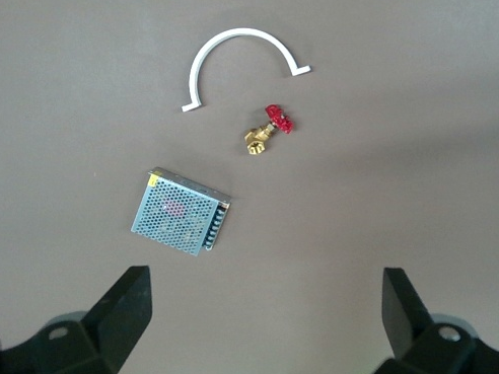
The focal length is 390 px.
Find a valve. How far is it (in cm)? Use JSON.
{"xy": [258, 137], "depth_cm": 58.6}
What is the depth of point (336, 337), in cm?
67.3
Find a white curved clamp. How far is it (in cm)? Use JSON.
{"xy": [234, 32], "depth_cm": 57.8}
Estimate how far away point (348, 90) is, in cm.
60.6
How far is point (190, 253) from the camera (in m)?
0.617
